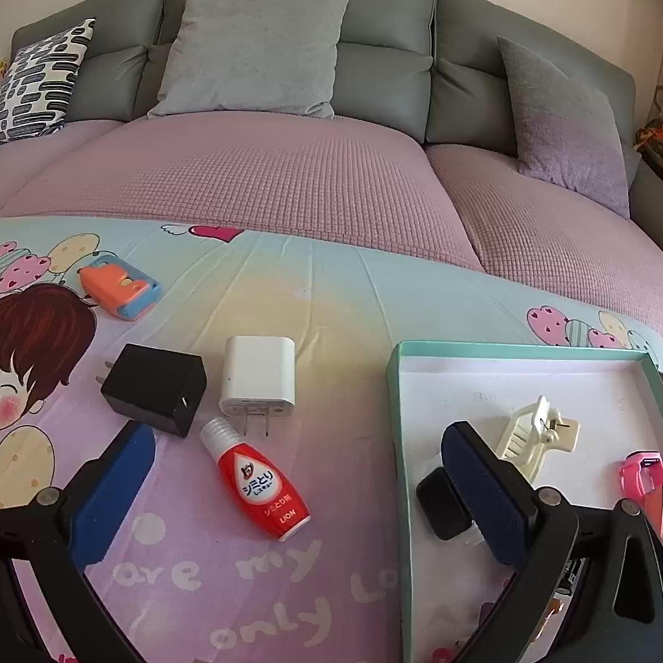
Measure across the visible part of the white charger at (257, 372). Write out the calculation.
Physical size ≈ 4.6 cm
Opposite edges: (257, 415), (258, 336)
Size in the image = √((258 − 257)² + (415 − 336)²) = 79 px
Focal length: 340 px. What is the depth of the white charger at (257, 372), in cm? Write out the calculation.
Depth = focal length × physical size / size in the image = 340 × 4.6 / 79 = 19.8 cm
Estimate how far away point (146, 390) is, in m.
0.17
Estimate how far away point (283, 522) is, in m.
0.14
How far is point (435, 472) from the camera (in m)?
0.15
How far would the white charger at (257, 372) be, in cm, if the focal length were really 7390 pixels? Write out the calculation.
Depth = focal length × physical size / size in the image = 7390 × 4.6 / 79 = 430.3 cm
